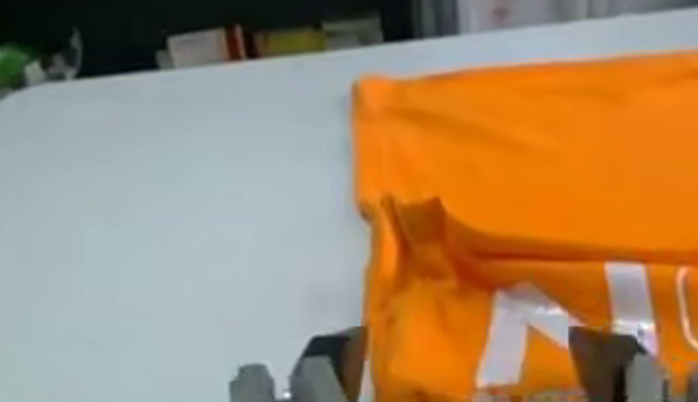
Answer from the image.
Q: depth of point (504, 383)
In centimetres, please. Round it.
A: about 23 cm
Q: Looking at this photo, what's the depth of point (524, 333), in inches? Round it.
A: about 10 in
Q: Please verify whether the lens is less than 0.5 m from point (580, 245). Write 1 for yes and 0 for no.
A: 1
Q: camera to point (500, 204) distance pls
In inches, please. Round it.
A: about 14 in
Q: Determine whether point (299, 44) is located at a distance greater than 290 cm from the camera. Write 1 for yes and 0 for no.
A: 0
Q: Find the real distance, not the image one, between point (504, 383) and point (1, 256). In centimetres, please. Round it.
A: about 27 cm
